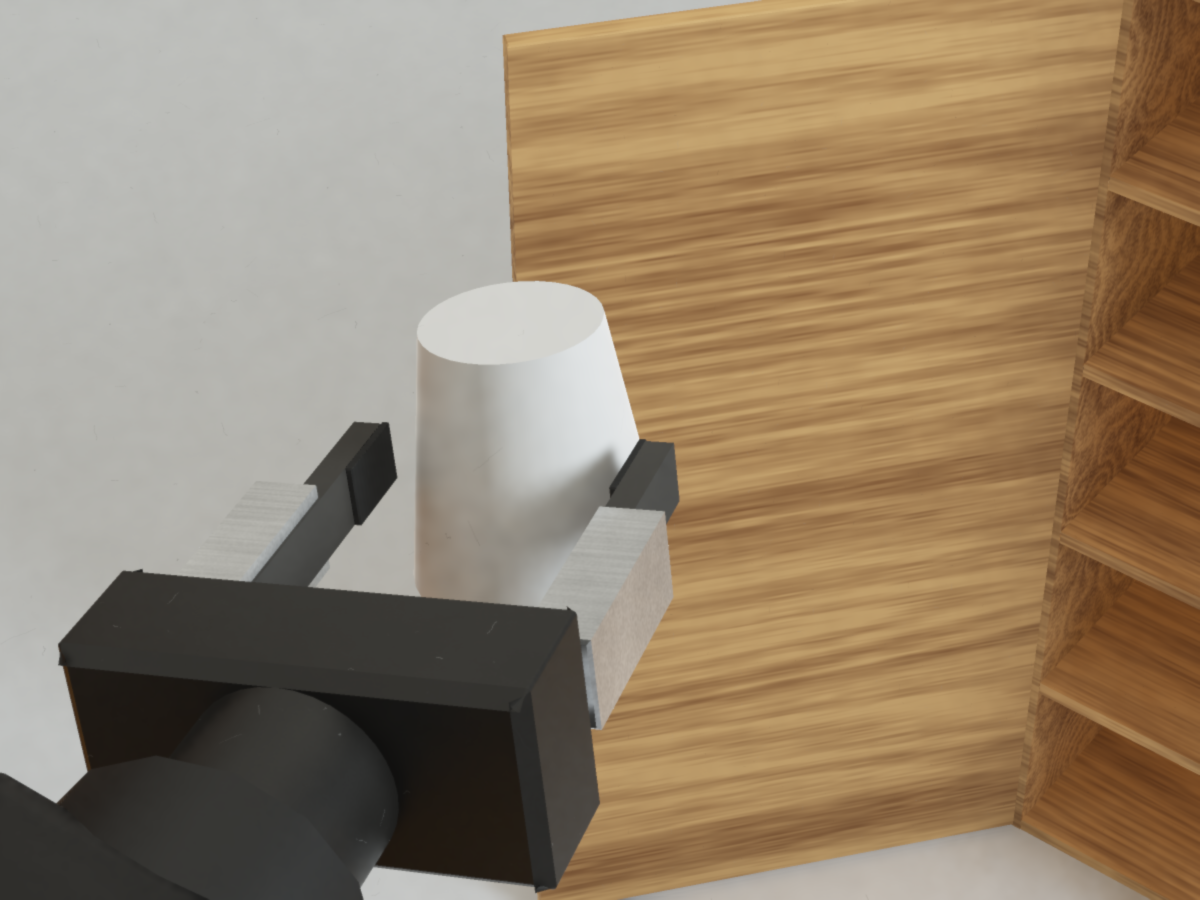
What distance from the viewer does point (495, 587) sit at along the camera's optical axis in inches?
30.11

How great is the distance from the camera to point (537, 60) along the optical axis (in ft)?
4.84

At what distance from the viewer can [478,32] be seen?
289.9cm

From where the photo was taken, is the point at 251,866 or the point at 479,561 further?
the point at 479,561

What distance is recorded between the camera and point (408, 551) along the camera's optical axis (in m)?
2.26

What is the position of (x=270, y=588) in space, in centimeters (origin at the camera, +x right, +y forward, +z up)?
(-8.3, 66.5, -3.5)

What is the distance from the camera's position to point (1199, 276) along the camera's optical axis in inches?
70.39

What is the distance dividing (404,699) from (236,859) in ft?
0.25

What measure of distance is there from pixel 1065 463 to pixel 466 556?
1.07 meters

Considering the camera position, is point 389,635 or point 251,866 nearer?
point 251,866

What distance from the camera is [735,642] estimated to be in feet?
5.94

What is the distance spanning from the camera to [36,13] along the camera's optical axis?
2.94m

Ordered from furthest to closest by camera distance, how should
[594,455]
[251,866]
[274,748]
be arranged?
1. [594,455]
2. [274,748]
3. [251,866]

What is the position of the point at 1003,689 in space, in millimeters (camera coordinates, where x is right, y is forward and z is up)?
(292, 1908, -173)

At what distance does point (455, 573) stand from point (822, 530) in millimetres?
1011

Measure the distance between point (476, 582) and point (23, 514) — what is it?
63.01 inches

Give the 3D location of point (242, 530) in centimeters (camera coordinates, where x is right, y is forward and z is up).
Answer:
(-9.8, 72.5, -2.2)

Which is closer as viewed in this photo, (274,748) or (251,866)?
(251,866)

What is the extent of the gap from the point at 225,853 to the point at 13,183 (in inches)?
87.31

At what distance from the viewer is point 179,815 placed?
56.4 centimetres

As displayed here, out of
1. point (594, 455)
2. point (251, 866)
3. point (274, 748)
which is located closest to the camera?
point (251, 866)

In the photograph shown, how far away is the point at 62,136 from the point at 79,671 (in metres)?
2.18

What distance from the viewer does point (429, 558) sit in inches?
30.65
